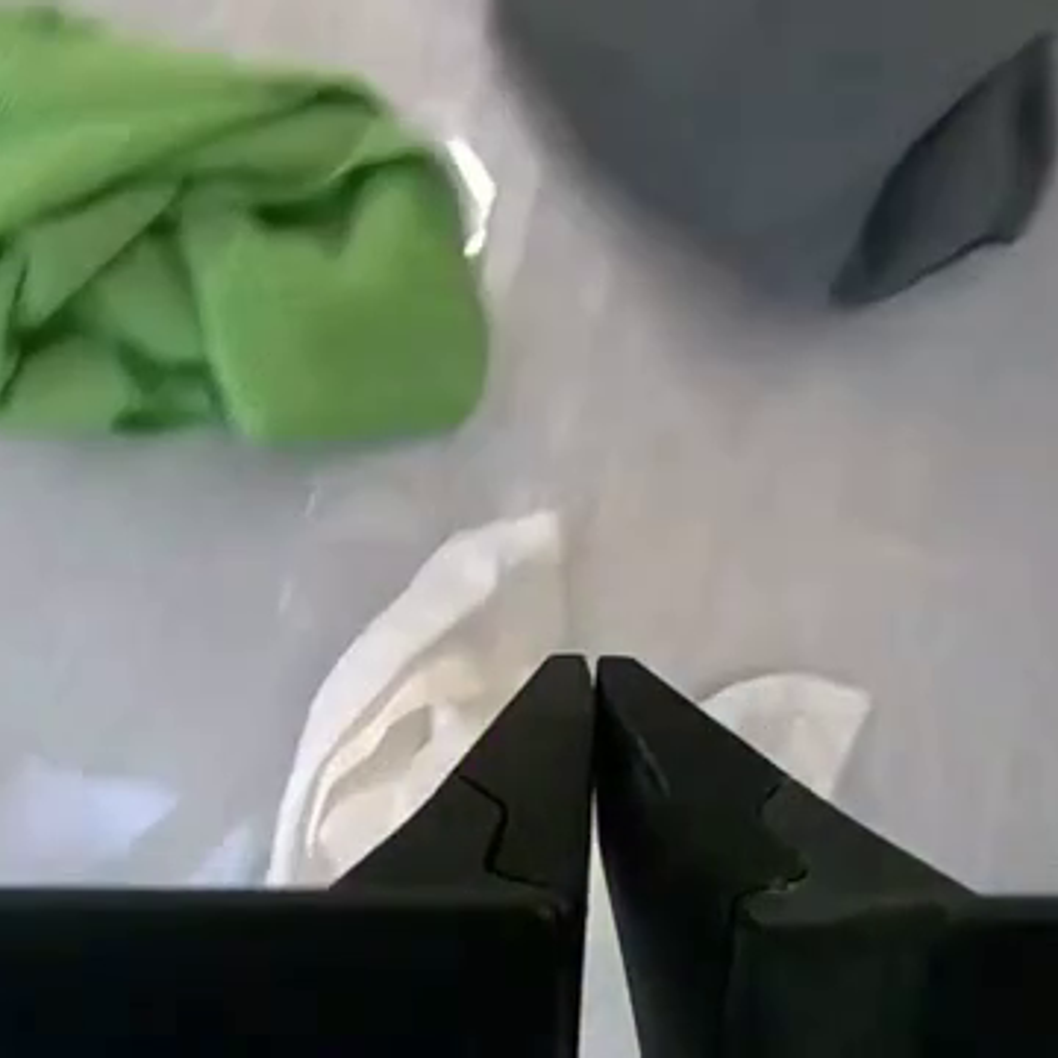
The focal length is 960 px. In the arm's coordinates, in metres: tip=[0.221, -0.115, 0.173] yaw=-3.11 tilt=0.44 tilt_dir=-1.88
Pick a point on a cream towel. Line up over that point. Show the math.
Cream towel: at (404, 692)
Spot straight below the gripper: (450, 641)
Gap right in the picture ~ -0.014 m
Gap up in the picture ~ -0.015 m
Picture right, in the arm's axes = (cos(yaw), sin(yaw)) = (cos(-3.11), sin(-3.11)) = (-1.000, -0.032)
Picture up, in the arm's axes = (-sin(yaw), cos(yaw)) = (0.032, -1.000)
Move = gap right * picture right + gap up * picture up = -0.014 * (-1.000, -0.032) + (-0.015) * (0.032, -1.000) = (0.014, 0.015) m
Target = tip + move = (0.221, -0.115) + (0.014, 0.015) = (0.235, -0.100) m
Distance to move = sqrt(0.014**2 + 0.015**2) = 0.021 m
Already lined up (within 0.02 m)? 0.021 >= 0.02, so no
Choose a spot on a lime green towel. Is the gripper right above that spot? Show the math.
Lime green towel: at (168, 265)
Spot straight below the gripper: (450, 641)
Gap right in the picture ~ -0.077 m
Gap up in the picture ~ 0.097 m
Picture right, in the arm's axes = (cos(yaw), sin(yaw)) = (cos(-3.11), sin(-3.11)) = (-1.000, -0.032)
Picture up, in the arm's axes = (-sin(yaw), cos(yaw)) = (0.032, -1.000)
Move = gap right * picture right + gap up * picture up = -0.077 * (-1.000, -0.032) + 0.097 * (0.032, -1.000) = (0.080, -0.095) m
Target = tip + move = (0.221, -0.115) + (0.080, -0.095) = (0.301, -0.210) m
Distance to move = sqrt(0.080**2 + (-0.095)**2) = 0.124 m
Lined up (within 0.02 m)? 0.124 >= 0.02, so no
